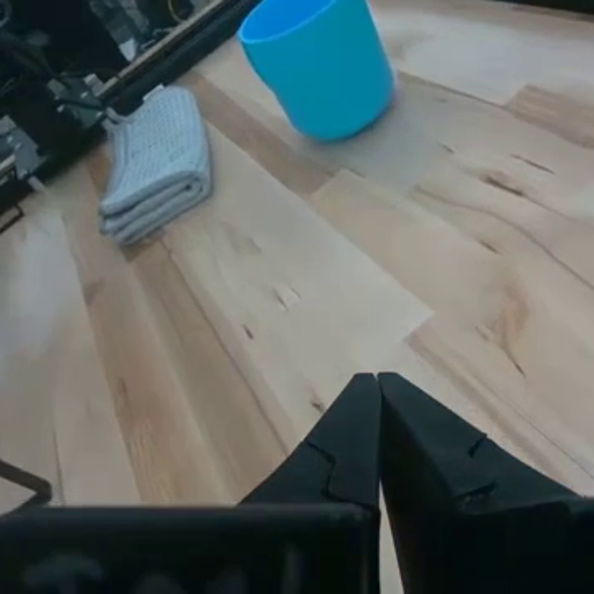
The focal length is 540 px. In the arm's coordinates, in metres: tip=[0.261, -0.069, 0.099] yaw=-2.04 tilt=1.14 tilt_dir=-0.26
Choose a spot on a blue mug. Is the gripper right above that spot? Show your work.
Blue mug: at (311, 42)
Spot straight below the gripper: (487, 558)
Offset right in the image: about -0.034 m
Offset up in the image: about 0.281 m
Image right, in the arm's axes = (cos(yaw), sin(yaw)) = (cos(-2.04), sin(-2.04)) = (-0.452, -0.892)
Image up, in the arm's axes = (-sin(yaw), cos(yaw)) = (0.892, -0.452)
Move = offset right * image right + offset up * image up = -0.034 * (-0.452, -0.892) + 0.281 * (0.892, -0.452) = (0.266, -0.097) m
Goal = tip + move = (0.261, -0.069) + (0.266, -0.097) = (0.527, -0.166) m
Length of the move = sqrt(0.266^2 + (-0.097)^2) = 0.283 m
Lined up (within 0.02 m)? 0.283 >= 0.02, so no
